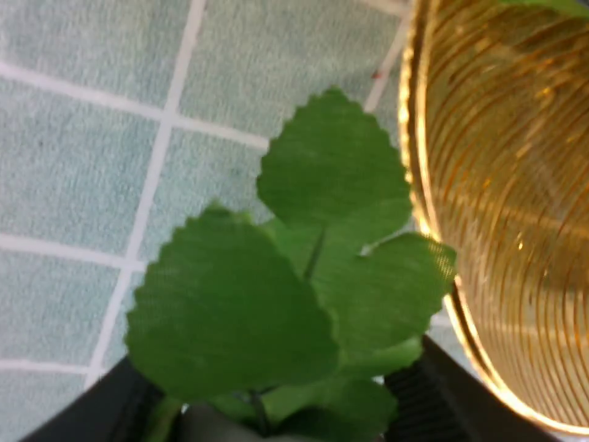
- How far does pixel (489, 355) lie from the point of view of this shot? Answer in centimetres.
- 17.0 cm.
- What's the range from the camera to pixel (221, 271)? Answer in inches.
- About 2.6 in from the camera.
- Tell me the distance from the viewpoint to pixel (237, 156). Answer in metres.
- It's 0.140 m away.
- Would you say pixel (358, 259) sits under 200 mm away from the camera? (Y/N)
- Y
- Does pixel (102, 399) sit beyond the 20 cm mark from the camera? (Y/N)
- N
